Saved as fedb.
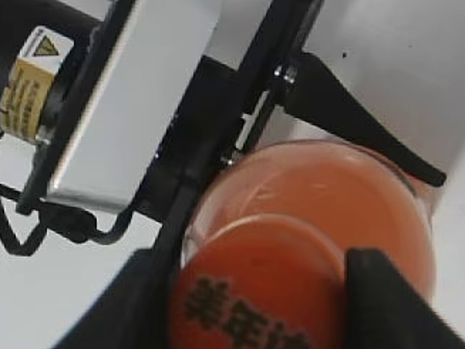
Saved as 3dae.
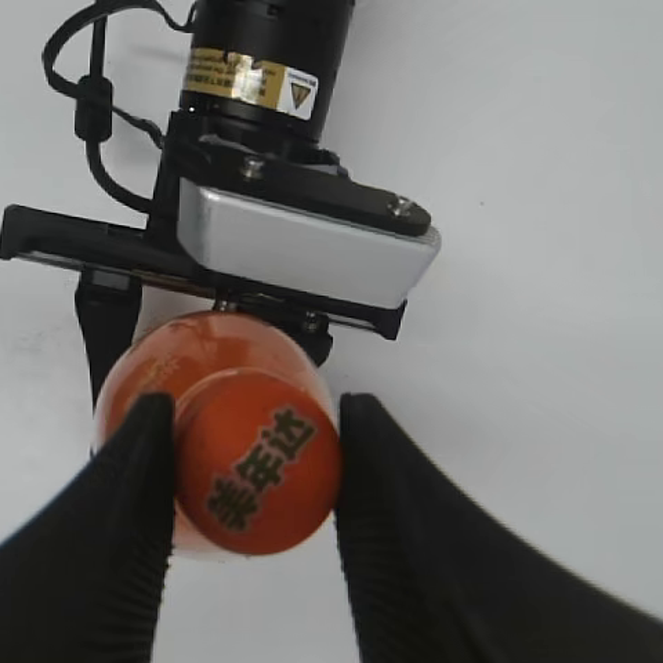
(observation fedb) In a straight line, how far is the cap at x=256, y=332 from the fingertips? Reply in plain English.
It's 1.2 centimetres.
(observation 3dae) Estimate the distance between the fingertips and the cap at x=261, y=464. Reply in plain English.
Something like 1.3 centimetres.
